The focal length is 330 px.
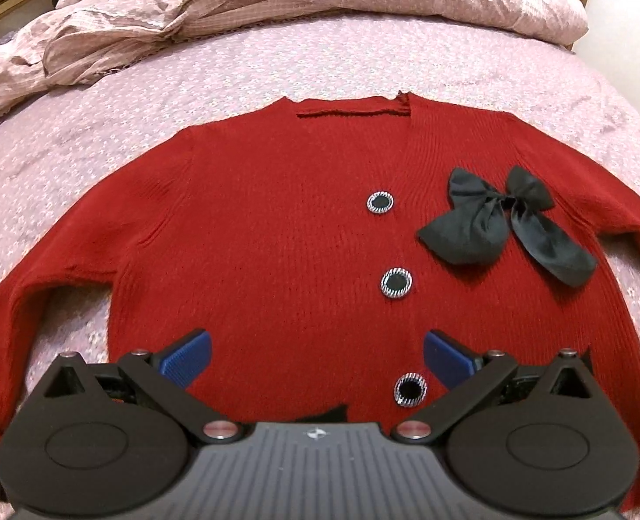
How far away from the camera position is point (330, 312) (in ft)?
0.709

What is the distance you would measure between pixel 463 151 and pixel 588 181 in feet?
0.515

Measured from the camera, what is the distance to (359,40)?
471 mm

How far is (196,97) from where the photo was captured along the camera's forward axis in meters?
0.387

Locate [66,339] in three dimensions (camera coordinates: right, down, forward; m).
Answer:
(-0.208, 0.066, 0.203)

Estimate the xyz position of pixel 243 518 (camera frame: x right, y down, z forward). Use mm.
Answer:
(-12, 40, 38)

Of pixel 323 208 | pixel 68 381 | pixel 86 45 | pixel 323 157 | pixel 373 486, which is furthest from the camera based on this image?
pixel 86 45

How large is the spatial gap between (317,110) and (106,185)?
0.241 meters

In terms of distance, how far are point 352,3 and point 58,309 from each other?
2.304ft

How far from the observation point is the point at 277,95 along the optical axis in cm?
37.6

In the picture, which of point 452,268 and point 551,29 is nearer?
point 452,268

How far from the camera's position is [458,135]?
30.9 cm

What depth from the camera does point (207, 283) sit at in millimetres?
227

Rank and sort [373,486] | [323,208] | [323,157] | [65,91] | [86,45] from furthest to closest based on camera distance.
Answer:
[65,91], [86,45], [323,157], [323,208], [373,486]

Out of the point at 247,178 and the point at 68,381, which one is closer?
the point at 68,381

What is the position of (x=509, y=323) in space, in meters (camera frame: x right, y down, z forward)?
(0.140, 0.047, 0.210)

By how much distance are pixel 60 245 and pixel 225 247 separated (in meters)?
0.143

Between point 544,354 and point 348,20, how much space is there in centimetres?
65.3

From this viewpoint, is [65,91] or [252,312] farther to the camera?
[65,91]

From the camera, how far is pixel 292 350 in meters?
0.205

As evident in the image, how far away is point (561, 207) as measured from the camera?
0.256 m

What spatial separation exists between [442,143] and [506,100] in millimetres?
190

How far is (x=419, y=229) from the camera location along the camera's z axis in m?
0.244
